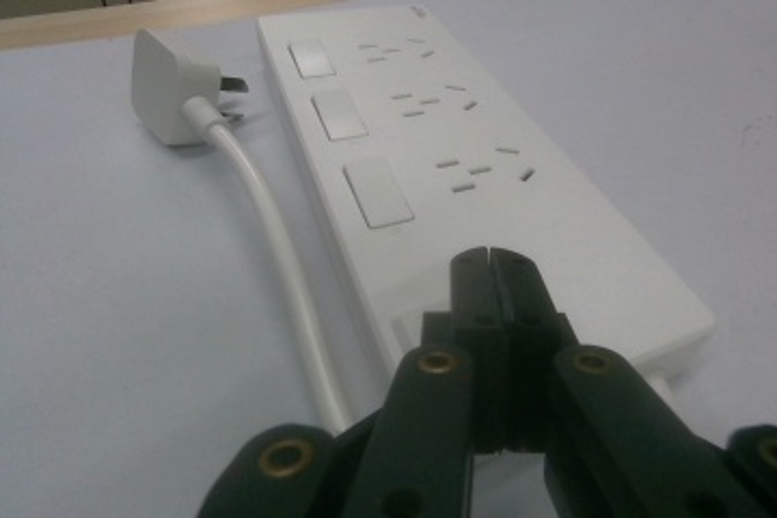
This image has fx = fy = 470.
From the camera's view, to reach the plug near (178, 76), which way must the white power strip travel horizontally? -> left
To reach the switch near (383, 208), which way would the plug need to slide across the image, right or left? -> right
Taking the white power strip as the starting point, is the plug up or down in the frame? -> up
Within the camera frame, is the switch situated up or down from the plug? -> down
